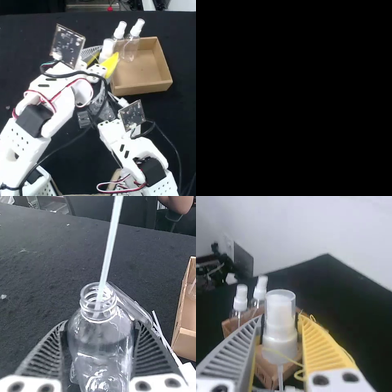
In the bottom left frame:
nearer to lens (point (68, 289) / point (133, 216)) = point (68, 289)
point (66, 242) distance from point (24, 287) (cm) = 18
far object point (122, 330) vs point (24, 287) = point (24, 287)
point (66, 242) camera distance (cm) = 52
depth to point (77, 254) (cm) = 48
